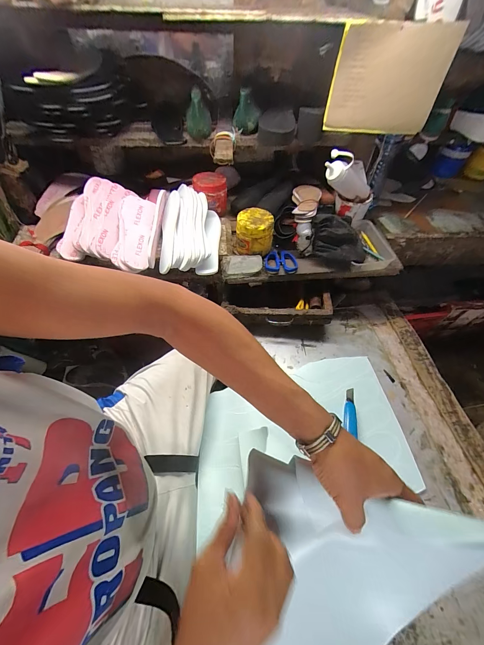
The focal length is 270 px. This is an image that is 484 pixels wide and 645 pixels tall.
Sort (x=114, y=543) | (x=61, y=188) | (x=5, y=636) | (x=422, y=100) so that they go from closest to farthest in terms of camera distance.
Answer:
(x=5, y=636)
(x=114, y=543)
(x=422, y=100)
(x=61, y=188)

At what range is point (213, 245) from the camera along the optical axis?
2.175ft

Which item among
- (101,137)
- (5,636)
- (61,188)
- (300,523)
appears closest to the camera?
(5,636)

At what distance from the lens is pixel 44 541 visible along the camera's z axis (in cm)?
22.5

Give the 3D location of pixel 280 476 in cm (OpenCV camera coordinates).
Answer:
(5.1, 20.3, 34.8)

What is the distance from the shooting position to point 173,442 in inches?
21.47

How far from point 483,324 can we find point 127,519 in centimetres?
153.3

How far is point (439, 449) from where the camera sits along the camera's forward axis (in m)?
0.59

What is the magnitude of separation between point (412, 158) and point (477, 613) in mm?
1302

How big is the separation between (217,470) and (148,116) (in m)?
0.92

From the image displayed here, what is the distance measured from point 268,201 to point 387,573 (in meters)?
0.83

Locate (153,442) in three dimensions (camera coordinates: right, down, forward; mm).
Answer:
(-176, 240, 529)

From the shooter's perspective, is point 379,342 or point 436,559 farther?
point 379,342

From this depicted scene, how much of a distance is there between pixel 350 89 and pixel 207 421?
81.2cm

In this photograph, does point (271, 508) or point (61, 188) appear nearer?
point (271, 508)

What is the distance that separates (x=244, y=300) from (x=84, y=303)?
58.3 centimetres

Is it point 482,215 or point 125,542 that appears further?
point 482,215

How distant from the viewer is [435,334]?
1.26 m

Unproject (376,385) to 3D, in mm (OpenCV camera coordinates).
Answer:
(342, 161, 674)

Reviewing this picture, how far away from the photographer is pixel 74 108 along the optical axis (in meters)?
0.62

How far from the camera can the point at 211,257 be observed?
65.1cm

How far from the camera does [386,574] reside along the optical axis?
33.5 centimetres

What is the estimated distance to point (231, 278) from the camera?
0.69 meters
